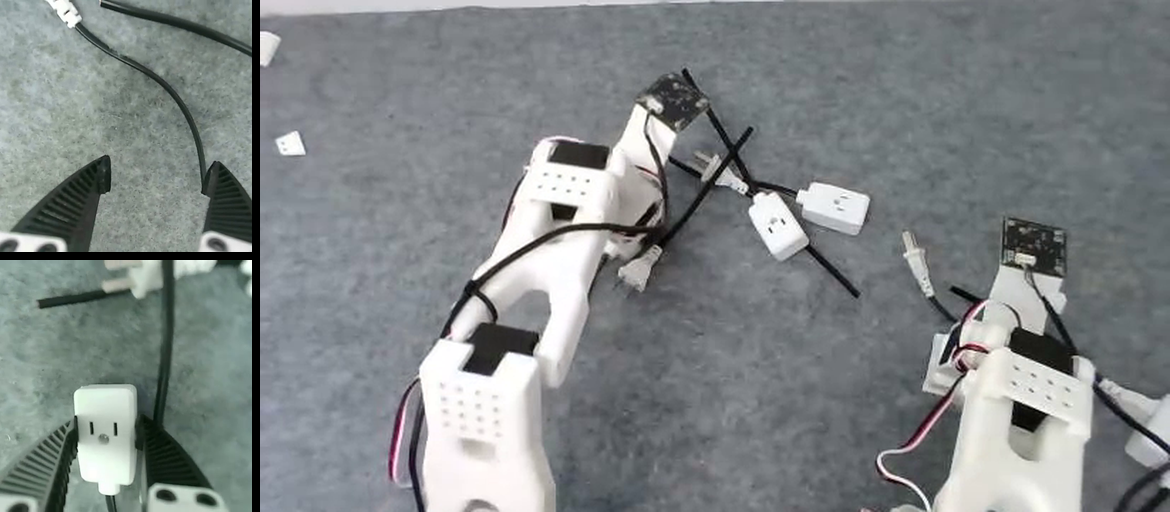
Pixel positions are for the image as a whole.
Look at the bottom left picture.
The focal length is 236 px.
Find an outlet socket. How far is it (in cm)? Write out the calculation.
Location: (105, 428)
Edge pixels: (79, 439), (135, 439)
Span in the image = 135 - 79 = 56 px
Actual span ≈ 2.7 cm
Distance = focal length * actual span / span in the image = 236 * 2.7 / 56 = 11.4 cm
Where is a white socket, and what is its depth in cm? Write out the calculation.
Location: (105, 412)
Edge pixels: (78, 435), (134, 434)
Span in the image = sqrt((134 - 78)^2 + (435 - 434)^2) = 56 px
Actual span ≈ 2.7 cm
Distance = focal length * actual span / span in the image = 236 * 2.7 / 56 = 11.4 cm
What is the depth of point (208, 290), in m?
0.120
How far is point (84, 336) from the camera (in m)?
0.130
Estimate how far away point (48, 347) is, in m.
0.133
